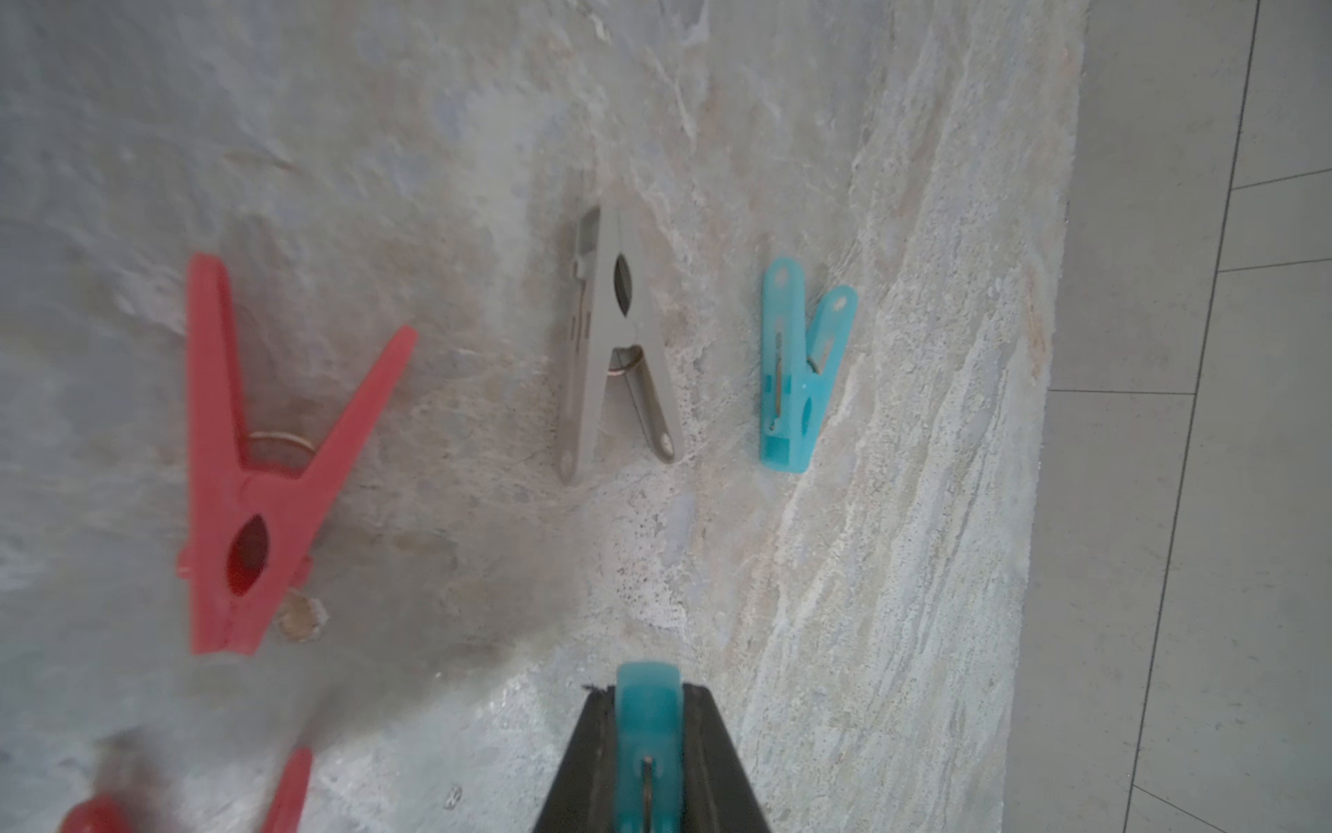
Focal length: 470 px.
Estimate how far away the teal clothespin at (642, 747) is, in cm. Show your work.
Real size ≈ 1.1 cm
Opposite edges: (617, 747), (682, 747)
Apparent size = 682 - 617 = 65 px
Depth = focal length · real size / apparent size = 470 · 1.1 / 65 = 8.0 cm
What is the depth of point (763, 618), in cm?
15.7
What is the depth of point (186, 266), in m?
0.073
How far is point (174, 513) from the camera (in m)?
0.076
